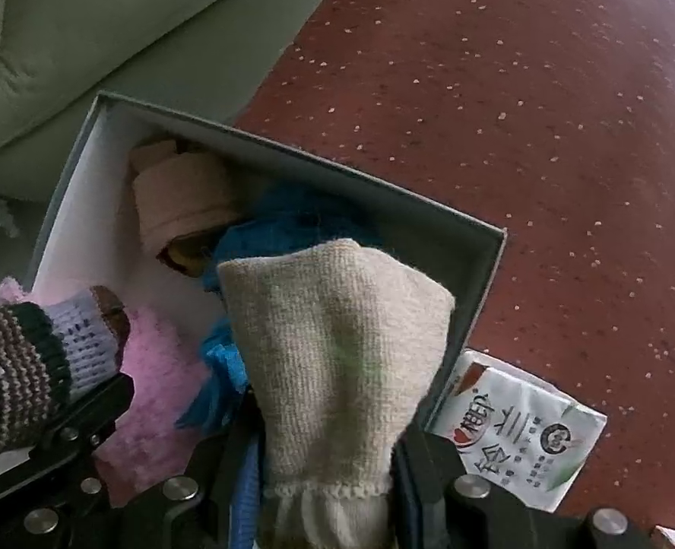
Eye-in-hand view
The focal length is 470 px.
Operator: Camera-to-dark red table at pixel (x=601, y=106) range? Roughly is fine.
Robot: About 248 millimetres from the camera.
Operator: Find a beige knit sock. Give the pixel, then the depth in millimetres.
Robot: (x=335, y=372), 96 millimetres
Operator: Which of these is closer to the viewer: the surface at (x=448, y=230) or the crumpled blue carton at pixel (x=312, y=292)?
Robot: The camera can't see the crumpled blue carton from here.
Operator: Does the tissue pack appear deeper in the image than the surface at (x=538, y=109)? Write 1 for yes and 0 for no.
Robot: 0
